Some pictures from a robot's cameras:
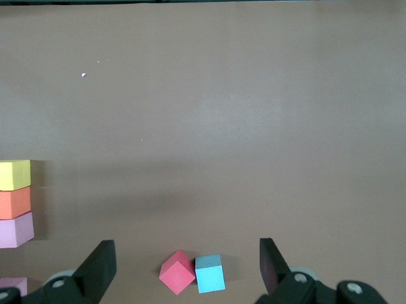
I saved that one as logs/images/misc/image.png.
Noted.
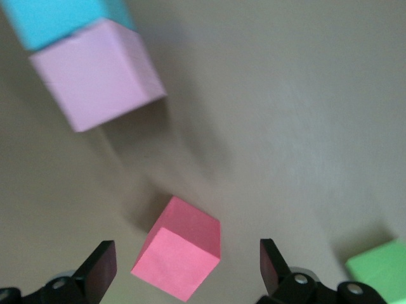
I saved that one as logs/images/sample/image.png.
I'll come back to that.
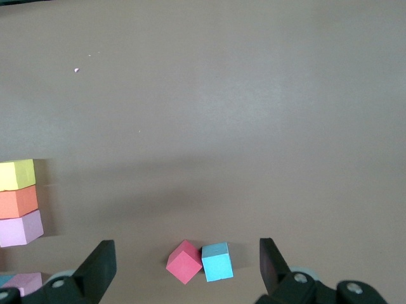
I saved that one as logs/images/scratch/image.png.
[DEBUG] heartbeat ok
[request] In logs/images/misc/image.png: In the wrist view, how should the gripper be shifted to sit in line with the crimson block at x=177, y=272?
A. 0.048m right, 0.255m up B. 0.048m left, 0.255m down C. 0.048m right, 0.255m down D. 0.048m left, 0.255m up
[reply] B.
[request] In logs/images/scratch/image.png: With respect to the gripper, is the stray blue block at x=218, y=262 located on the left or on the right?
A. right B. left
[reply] A.
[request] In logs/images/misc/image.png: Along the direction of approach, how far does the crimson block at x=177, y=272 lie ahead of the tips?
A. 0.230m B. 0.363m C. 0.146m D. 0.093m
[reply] B.
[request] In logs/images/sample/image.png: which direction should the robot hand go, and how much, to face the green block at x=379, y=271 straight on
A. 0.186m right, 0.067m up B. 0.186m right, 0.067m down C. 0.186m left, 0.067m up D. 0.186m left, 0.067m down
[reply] B.
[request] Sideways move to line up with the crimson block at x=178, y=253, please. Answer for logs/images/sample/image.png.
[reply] 0.011m left
